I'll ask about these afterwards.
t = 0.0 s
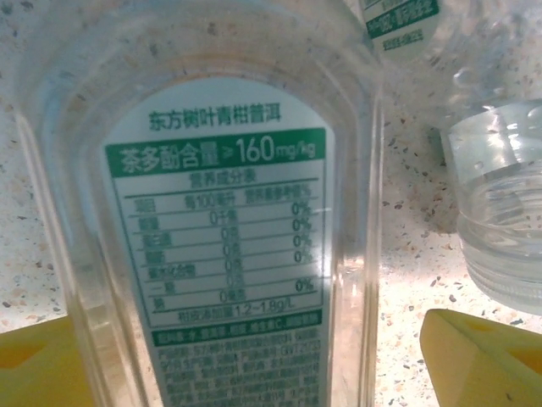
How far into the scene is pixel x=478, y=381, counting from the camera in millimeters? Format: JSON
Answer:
{"answer_mm": 67}
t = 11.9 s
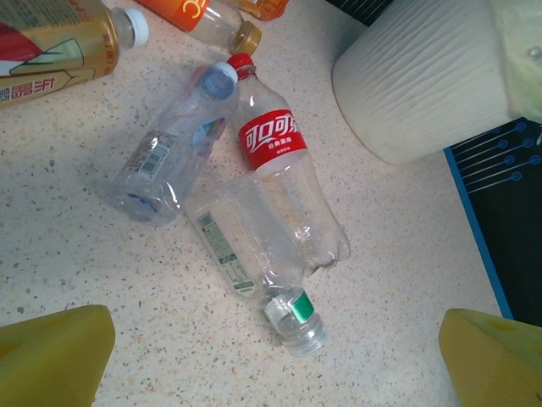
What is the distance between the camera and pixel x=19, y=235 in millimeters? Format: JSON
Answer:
{"answer_mm": 218}
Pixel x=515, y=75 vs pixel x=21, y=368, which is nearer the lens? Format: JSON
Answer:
{"answer": "pixel x=21, y=368"}
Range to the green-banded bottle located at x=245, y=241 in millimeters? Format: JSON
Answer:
{"answer_mm": 259}
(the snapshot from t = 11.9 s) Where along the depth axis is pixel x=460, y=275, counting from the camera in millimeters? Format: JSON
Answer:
{"answer_mm": 564}
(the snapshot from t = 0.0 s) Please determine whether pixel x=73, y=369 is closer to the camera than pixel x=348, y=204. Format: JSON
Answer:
{"answer": true}
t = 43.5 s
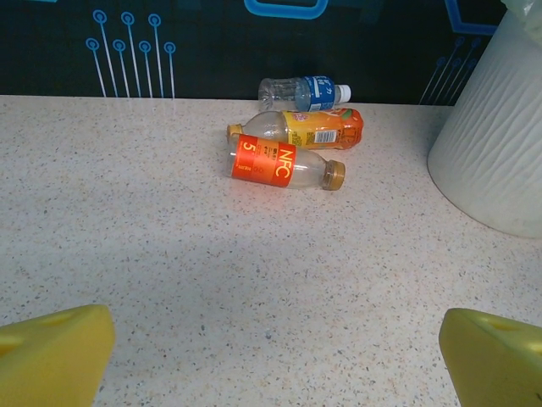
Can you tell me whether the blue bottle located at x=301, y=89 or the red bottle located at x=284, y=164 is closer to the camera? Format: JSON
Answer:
{"answer": "red bottle"}
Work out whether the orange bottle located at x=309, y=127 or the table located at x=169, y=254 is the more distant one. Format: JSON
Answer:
{"answer": "orange bottle"}
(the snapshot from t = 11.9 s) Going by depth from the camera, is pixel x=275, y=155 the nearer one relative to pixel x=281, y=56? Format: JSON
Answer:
{"answer": true}
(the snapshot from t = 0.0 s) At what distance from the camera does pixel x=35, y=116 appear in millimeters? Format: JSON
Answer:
{"answer_mm": 92}
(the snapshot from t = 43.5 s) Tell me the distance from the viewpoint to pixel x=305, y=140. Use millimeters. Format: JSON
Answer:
{"answer_mm": 482}
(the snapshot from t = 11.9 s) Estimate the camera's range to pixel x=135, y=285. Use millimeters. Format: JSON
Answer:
{"answer_mm": 251}
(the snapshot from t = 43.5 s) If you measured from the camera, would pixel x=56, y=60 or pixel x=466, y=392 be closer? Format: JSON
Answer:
{"answer": "pixel x=466, y=392"}
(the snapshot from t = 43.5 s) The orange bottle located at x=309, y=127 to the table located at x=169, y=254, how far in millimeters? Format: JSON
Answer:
{"answer_mm": 261}
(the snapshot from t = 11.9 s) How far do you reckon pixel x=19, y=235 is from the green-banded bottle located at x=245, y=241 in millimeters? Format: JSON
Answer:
{"answer_mm": 155}
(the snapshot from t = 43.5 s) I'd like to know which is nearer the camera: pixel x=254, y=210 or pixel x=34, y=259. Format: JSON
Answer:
{"answer": "pixel x=34, y=259"}
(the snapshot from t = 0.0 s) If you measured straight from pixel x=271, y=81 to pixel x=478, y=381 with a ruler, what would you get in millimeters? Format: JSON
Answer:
{"answer_mm": 90}
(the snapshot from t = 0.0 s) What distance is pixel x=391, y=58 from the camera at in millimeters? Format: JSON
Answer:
{"answer_mm": 100}
